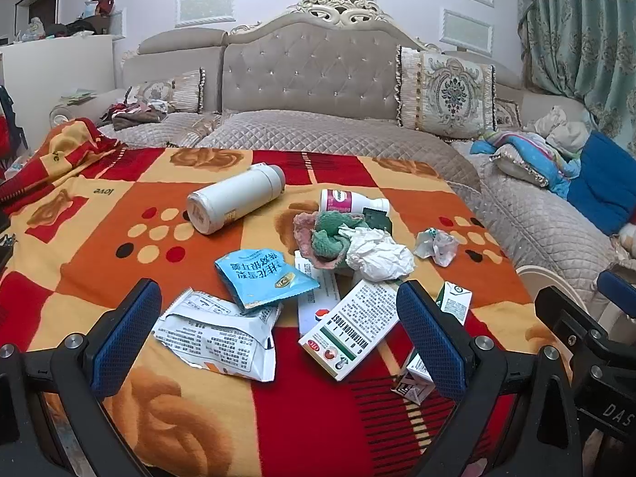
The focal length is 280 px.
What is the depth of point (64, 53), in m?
1.241
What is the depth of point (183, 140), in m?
1.234
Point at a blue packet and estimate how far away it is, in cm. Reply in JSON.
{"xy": [264, 278], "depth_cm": 28.9}
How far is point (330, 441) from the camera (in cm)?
16.1
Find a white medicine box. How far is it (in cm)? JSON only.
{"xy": [351, 326], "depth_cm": 21.5}
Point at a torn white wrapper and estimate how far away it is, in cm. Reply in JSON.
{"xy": [218, 332], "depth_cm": 22.7}
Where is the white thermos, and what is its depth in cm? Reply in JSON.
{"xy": [234, 197], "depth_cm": 40.0}
